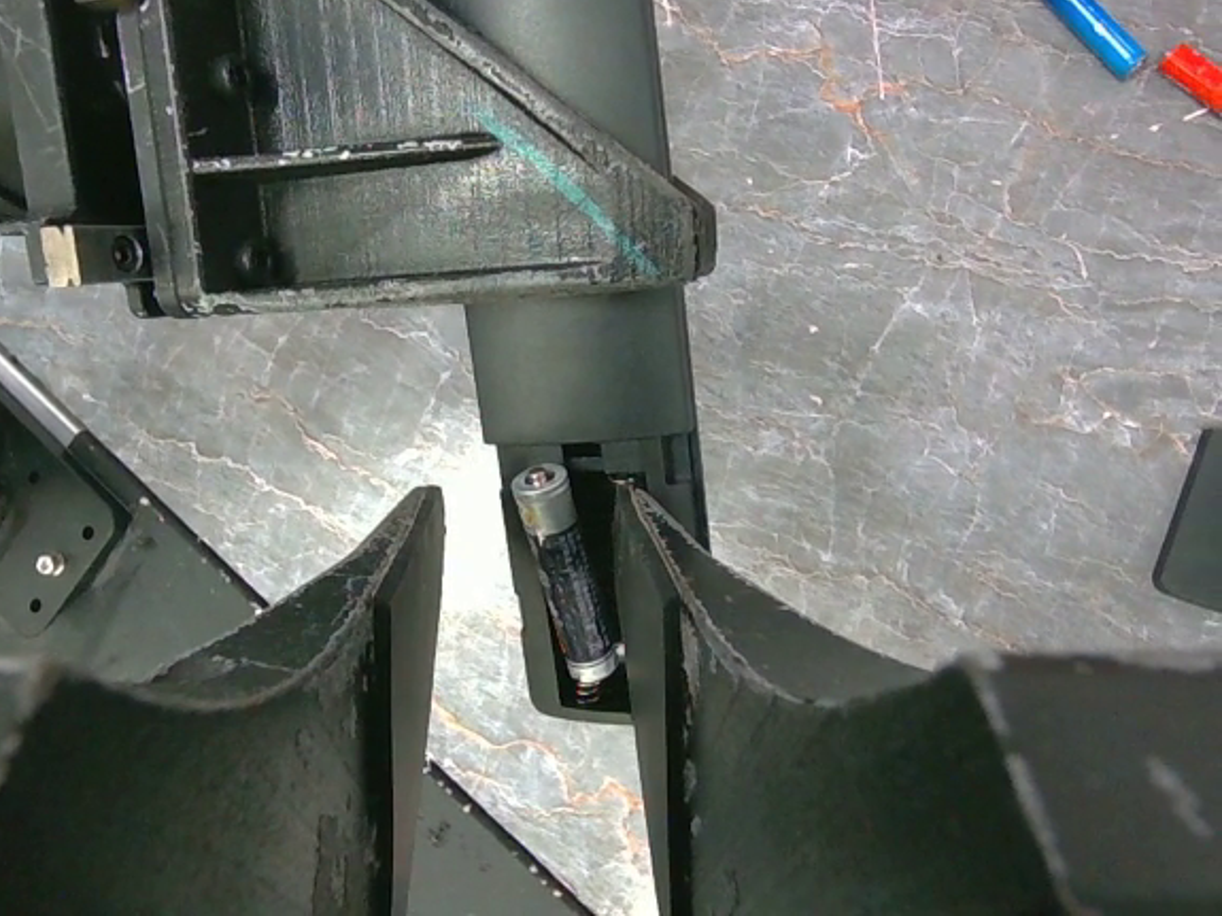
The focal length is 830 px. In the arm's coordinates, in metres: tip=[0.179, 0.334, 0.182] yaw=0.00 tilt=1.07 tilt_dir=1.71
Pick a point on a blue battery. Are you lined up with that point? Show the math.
Blue battery: at (1067, 1)
Spot straight below the gripper: (525, 508)
Gap right in the image: about 0.161 m
Gap up in the image: about 0.183 m
Image right, in the arm's axes = (cos(yaw), sin(yaw)) = (cos(0.00), sin(0.00)) = (1.000, 0.000)
Image up, in the arm's axes = (-sin(yaw), cos(yaw)) = (0.000, 1.000)
Move = gap right * image right + gap up * image up = 0.161 * (1.000, 0.000) + 0.183 * (0.000, 1.000) = (0.161, 0.183) m
Target = tip + move = (0.179, 0.334) + (0.161, 0.183) = (0.340, 0.517) m
Length of the move = sqrt(0.161^2 + 0.183^2) = 0.244 m
Lined up (within 0.02 m)? 0.244 >= 0.02, so no
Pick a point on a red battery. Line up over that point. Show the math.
Red battery: at (1186, 64)
Spot straight below the gripper: (525, 508)
Gap right in the image: about 0.194 m
Gap up in the image: about 0.154 m
Image right, in the arm's axes = (cos(yaw), sin(yaw)) = (cos(0.00), sin(0.00)) = (1.000, 0.000)
Image up, in the arm's axes = (-sin(yaw), cos(yaw)) = (0.000, 1.000)
Move = gap right * image right + gap up * image up = 0.194 * (1.000, 0.000) + 0.154 * (0.000, 1.000) = (0.194, 0.154) m
Target = tip + move = (0.179, 0.334) + (0.194, 0.154) = (0.373, 0.488) m
Length of the move = sqrt(0.194^2 + 0.154^2) = 0.248 m
Already lined up (within 0.02 m)? 0.248 >= 0.02, so no
